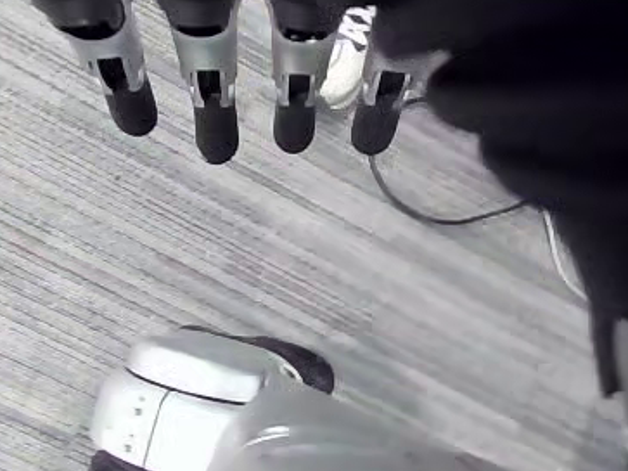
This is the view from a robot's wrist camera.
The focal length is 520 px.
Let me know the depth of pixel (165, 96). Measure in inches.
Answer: 21.9 inches
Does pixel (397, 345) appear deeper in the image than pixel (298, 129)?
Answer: yep
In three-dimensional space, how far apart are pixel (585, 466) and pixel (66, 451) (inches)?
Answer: 21.9 inches
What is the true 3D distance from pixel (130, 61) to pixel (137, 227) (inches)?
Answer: 15.9 inches
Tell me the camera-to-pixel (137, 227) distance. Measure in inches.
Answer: 20.9 inches
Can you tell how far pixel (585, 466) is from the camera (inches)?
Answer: 24.5 inches
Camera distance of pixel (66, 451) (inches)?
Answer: 19.7 inches
